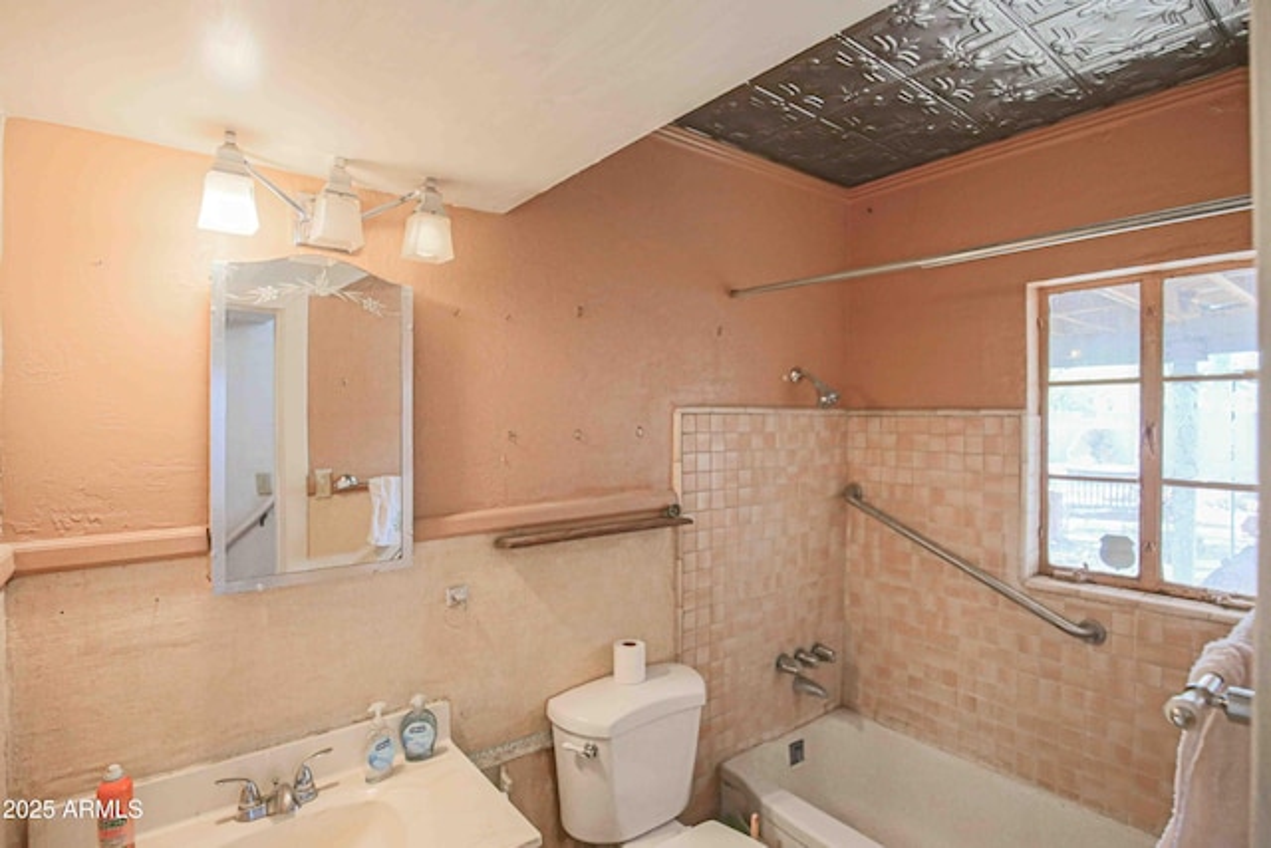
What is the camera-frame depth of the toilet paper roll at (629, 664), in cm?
186.4
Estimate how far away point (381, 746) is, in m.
1.47
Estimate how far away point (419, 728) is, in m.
1.53
